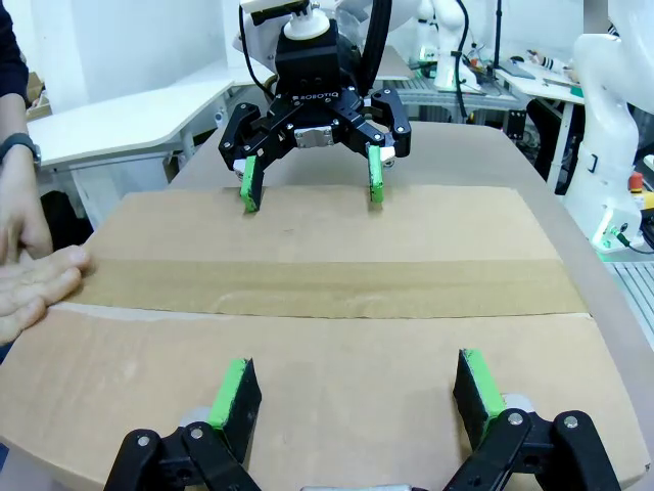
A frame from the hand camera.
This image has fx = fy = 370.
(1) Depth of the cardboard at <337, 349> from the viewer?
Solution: 16.1 cm
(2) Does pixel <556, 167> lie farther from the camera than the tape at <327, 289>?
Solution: yes
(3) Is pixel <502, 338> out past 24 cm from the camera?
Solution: no
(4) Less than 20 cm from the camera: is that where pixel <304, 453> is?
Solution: yes
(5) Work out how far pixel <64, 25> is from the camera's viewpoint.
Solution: 114.3 cm
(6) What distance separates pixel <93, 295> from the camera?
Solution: 20.5 cm
